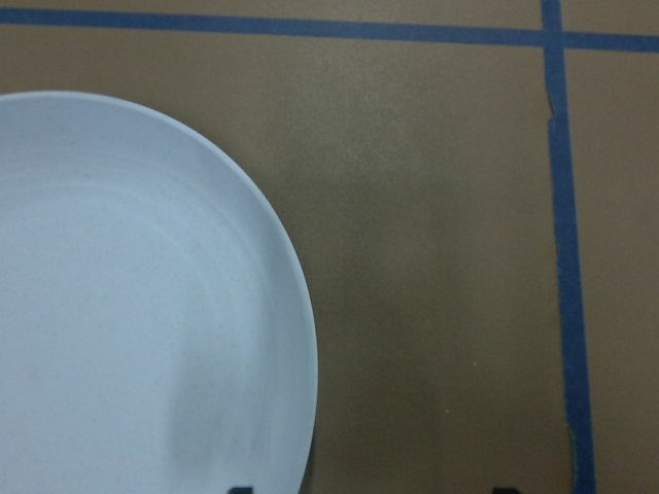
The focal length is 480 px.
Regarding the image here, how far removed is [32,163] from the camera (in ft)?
0.683

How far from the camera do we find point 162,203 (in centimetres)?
20.4

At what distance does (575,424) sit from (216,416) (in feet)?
0.458

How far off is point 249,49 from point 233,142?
51 millimetres

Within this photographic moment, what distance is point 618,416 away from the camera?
18.7 cm

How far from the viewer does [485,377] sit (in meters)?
0.192

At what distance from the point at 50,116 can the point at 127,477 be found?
0.492 ft

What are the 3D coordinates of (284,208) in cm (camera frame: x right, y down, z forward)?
(-2.1, -1.7, 21.4)

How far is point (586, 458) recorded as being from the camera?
0.183 meters

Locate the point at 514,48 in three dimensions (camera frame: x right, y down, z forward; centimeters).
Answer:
(9.1, -9.7, 23.5)

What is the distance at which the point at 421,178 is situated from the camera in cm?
21.6

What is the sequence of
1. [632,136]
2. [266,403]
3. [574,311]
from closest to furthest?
[266,403], [574,311], [632,136]

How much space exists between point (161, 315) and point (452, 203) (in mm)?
134

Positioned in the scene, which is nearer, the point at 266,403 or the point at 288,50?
the point at 266,403

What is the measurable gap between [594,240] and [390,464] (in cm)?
12.9

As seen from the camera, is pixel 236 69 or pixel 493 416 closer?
pixel 493 416

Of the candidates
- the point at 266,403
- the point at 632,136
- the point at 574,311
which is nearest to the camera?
the point at 266,403

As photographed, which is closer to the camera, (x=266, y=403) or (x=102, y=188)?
(x=266, y=403)

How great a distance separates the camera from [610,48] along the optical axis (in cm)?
23.4

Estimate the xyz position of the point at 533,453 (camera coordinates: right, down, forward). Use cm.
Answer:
(7.9, 8.1, 18.4)

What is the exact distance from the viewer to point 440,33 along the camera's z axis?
0.238 meters

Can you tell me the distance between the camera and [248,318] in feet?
0.622

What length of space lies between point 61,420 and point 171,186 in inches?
4.01
